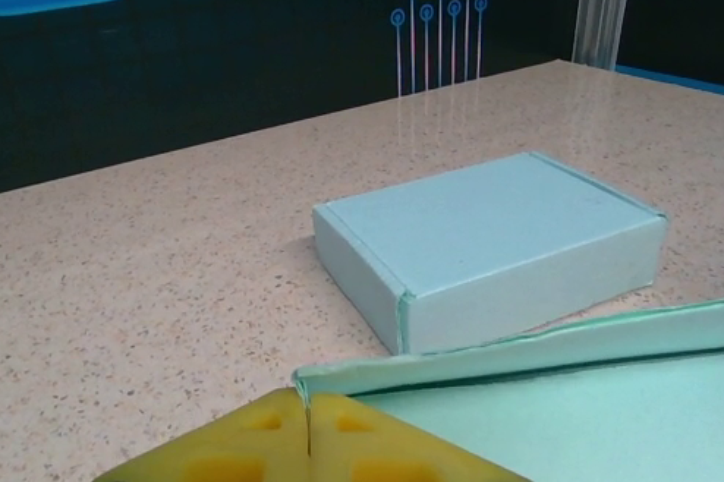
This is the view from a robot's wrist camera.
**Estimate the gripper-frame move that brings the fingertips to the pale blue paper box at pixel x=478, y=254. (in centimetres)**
Right by 7.8 centimetres, down by 6.5 centimetres and forward by 16.7 centimetres.

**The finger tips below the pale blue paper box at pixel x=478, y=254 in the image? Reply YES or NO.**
YES.

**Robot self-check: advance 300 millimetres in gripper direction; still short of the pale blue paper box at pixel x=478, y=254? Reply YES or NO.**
NO.

